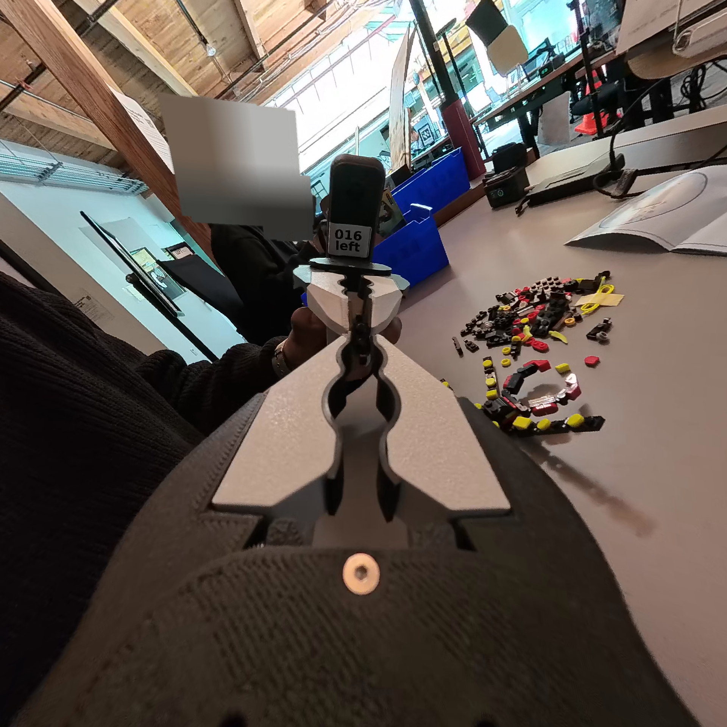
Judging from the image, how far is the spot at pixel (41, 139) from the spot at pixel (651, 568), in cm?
about 617.5 centimeters
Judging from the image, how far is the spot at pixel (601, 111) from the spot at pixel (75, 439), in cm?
about 316.0 centimeters
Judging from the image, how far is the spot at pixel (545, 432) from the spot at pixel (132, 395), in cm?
about 36.5 centimeters
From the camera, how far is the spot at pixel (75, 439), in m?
about 0.230 meters
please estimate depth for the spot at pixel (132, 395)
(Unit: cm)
about 30.7 centimeters
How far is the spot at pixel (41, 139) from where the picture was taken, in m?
about 3.763 meters
